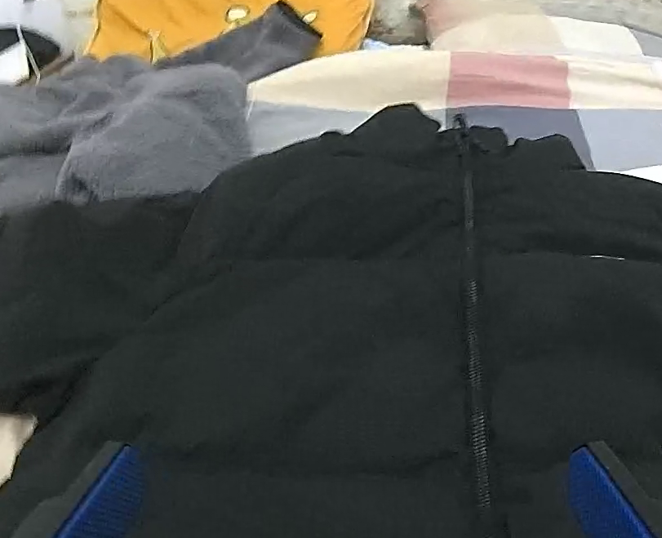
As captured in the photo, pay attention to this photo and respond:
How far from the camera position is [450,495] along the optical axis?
210mm

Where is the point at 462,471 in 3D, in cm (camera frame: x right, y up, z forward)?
(6.3, -9.7, 22.2)

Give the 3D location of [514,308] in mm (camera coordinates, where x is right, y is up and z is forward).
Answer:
(114, -24, 297)

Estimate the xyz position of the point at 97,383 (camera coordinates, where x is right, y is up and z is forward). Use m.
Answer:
(-0.153, -0.072, 0.296)

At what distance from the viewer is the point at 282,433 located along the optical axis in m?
0.255

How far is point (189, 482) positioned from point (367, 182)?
10.13 inches

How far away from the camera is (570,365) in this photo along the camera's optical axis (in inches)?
10.14

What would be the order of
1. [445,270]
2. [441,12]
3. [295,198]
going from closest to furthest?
1. [445,270]
2. [295,198]
3. [441,12]

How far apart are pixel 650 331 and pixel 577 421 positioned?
0.276 ft

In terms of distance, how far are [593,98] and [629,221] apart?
1.254ft

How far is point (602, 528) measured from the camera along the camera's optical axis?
0.281ft

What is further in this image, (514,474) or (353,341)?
(353,341)

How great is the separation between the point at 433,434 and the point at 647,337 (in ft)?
0.481

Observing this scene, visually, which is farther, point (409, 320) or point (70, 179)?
point (70, 179)

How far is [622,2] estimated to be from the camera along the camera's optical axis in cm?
88.4

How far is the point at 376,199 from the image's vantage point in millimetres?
383

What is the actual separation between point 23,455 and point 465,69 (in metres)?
0.678

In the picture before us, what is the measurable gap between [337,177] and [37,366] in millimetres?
268

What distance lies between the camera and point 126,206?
1.276ft

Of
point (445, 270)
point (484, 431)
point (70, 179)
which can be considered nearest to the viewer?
point (484, 431)

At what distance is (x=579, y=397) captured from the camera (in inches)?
9.47

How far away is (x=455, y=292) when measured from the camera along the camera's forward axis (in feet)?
1.051
